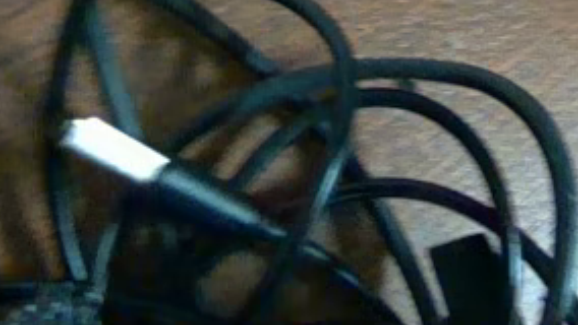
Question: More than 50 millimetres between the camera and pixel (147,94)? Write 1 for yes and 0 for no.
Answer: 1

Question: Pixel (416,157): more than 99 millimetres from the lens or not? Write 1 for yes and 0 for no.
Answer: 1

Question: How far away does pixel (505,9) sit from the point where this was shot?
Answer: 138 millimetres

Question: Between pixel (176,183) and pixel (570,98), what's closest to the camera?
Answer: Pixel (176,183)

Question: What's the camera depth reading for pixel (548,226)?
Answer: 133 millimetres

